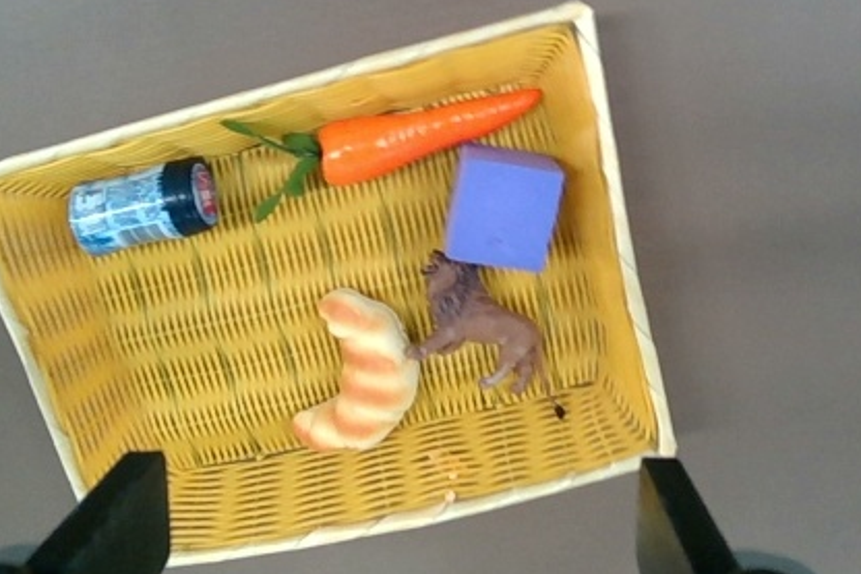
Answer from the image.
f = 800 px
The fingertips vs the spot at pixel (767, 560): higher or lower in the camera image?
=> The fingertips are higher in the camera image.
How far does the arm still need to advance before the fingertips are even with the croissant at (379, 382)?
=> 13.7 inches from the fingertips.
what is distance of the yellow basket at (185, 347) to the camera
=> About 21.9 inches.
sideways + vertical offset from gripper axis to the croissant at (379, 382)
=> Aligning the claw with the croissant at (379, 382) in gripper coordinates takes 1.6 inches left and 4.3 inches down.
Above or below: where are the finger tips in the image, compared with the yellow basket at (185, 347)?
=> In the image, the finger tips are below the yellow basket at (185, 347).
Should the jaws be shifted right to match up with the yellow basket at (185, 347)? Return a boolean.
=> False
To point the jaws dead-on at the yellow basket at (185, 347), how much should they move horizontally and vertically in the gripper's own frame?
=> Move the gripper 7.1 inches left and 3.9 inches down.
